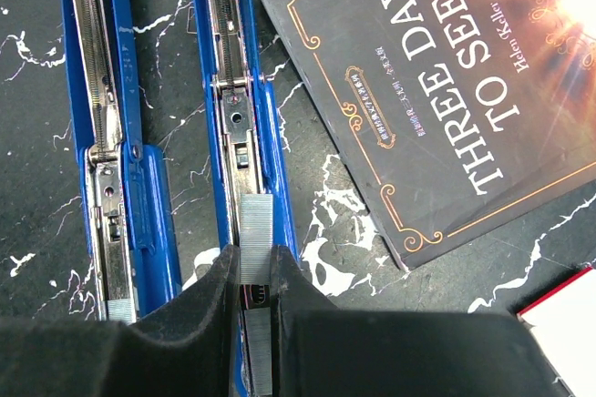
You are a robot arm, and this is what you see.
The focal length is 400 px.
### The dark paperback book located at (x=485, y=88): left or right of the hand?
right

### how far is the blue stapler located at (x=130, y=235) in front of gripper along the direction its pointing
1.2 cm

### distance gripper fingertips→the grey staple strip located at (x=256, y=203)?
1.9 cm

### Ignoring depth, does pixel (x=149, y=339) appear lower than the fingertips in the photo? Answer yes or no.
yes

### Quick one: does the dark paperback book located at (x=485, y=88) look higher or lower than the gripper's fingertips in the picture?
higher

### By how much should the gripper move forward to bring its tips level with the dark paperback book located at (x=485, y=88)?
6.4 cm

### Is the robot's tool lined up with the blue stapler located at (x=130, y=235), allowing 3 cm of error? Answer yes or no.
no

